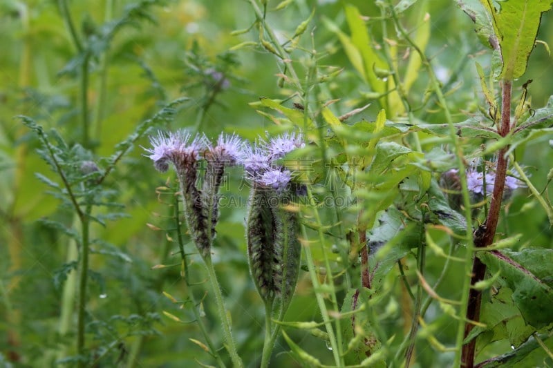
* **camera depth of the reddish-brown stem at [488, 230]:** 40.2 cm
* **camera depth of the yellowish-green leaf at [365, 47]:** 55.3 cm
* **camera depth of pixel [284, 259]:** 41.4 cm
* **camera depth of the slender green stem at [329, 273]:** 36.8 cm
* **camera depth of pixel [287, 211]:** 41.2 cm
